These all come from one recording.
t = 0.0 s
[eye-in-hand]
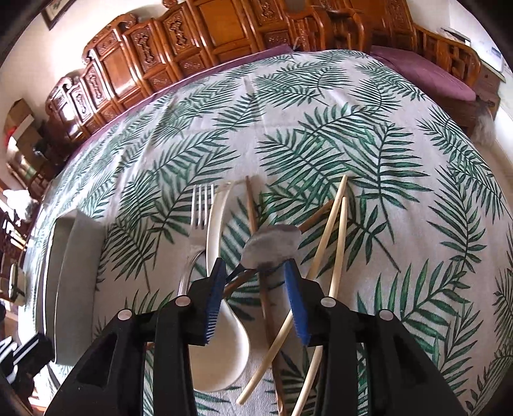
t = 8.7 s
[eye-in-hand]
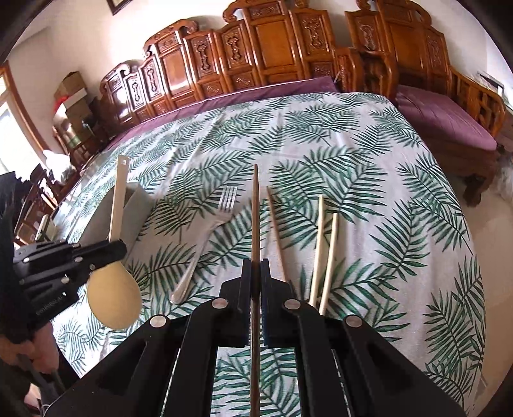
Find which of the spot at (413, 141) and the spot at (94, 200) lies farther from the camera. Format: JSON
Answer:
{"estimate": "spot at (94, 200)"}
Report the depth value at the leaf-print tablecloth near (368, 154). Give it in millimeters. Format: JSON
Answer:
{"estimate_mm": 279}
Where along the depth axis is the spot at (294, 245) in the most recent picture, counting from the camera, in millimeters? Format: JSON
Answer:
{"estimate_mm": 220}
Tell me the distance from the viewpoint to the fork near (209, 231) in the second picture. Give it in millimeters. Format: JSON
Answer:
{"estimate_mm": 267}
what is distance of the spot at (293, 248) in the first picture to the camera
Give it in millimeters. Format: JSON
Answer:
{"estimate_mm": 131}
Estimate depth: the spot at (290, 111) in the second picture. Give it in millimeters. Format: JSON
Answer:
{"estimate_mm": 432}
